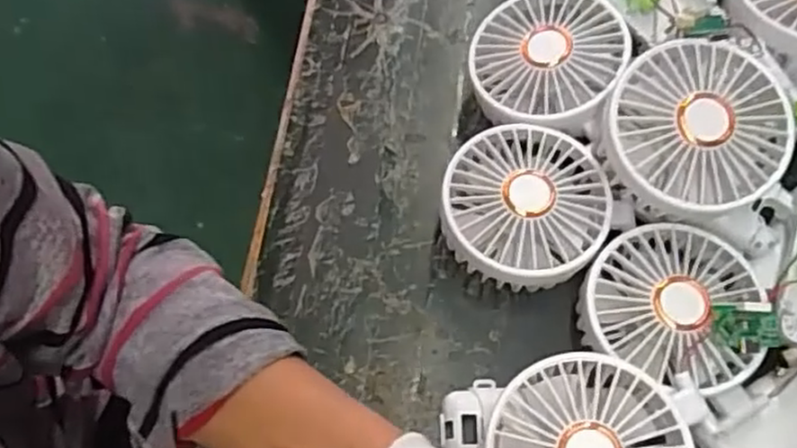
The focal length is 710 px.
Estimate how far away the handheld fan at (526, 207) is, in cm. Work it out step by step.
Endpoints: (440, 207), (613, 207)
True size ≈ 9.4 cm
Apparent size = 613 − 440 = 173 px
Depth = focal length × true size ÷ apparent size = 710 × 9.4 ÷ 173 = 38.6 cm
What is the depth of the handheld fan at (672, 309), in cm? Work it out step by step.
Endpoints: (578, 309), (769, 309)
True size ≈ 9.7 cm
Apparent size = 769 − 578 = 191 px
Depth = focal length × true size ÷ apparent size = 710 × 9.7 ÷ 191 = 36.1 cm
